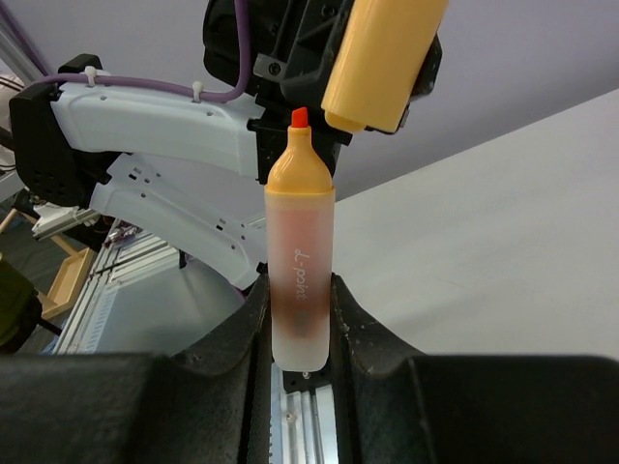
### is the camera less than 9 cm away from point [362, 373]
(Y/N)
Y

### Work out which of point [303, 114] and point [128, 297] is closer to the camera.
Point [303, 114]

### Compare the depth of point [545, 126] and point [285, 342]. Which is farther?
Point [545, 126]

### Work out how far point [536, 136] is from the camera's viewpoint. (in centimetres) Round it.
63 cm

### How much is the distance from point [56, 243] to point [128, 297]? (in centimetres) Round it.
289 cm

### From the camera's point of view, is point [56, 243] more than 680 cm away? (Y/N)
N

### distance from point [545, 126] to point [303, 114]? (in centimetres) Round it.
68 cm

